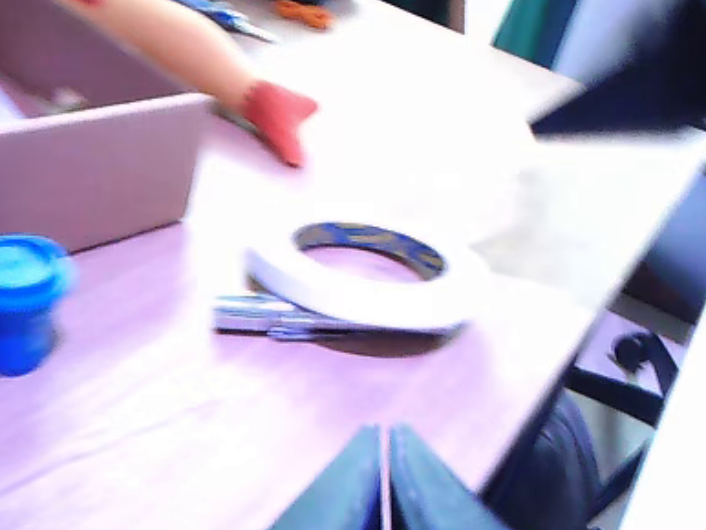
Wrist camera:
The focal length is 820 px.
Which of the point at x=346, y=324 and the point at x=379, y=450 is at the greater distance from the camera? The point at x=346, y=324
Compare the point at x=588, y=307 with the point at x=434, y=41: which one is closer to the camera? The point at x=588, y=307
Does the point at x=196, y=289 or the point at x=461, y=15 sit farther from the camera? The point at x=461, y=15
Work out how far the point at x=308, y=529 is from the camera's viewpoint. [metres] 0.096 m
Roughly how far is the point at x=308, y=529 from the point at x=434, y=41 in the actual scene (metres)? 0.747 m
